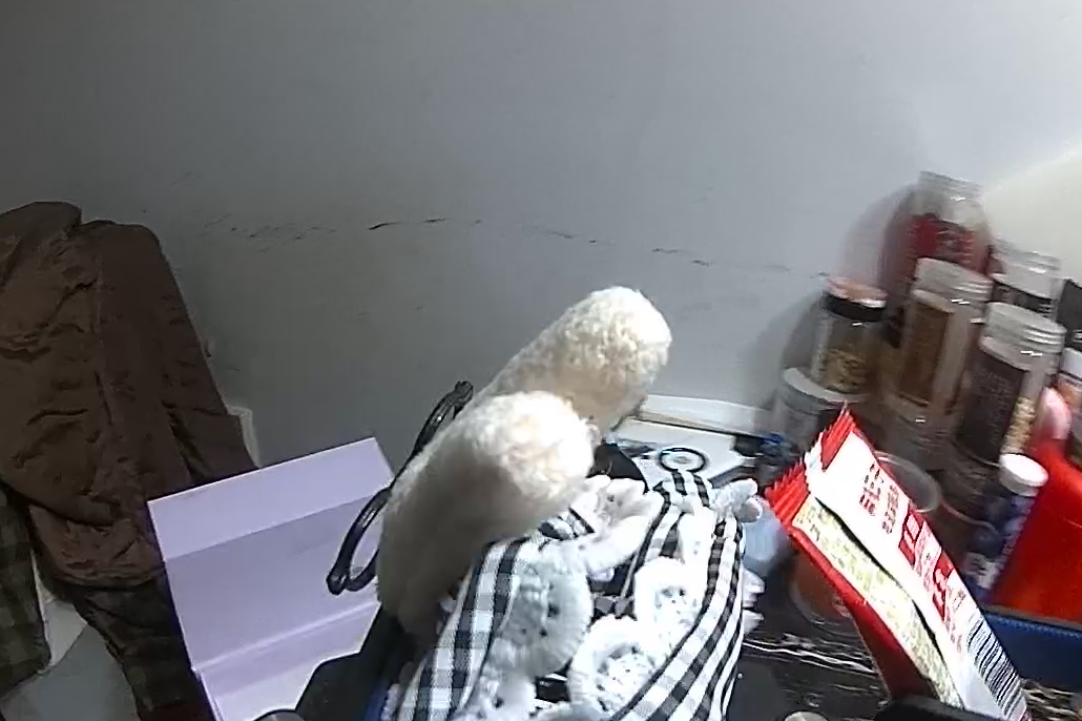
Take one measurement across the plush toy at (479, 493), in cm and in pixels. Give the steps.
Physical size ≈ 5.6 cm
Opposite edges: (379, 596), (658, 311)
Size in the image = √((658 - 379)² + (596 - 311)²) = 399 px
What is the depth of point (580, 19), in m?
0.500
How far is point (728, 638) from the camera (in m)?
0.080
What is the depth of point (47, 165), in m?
0.809
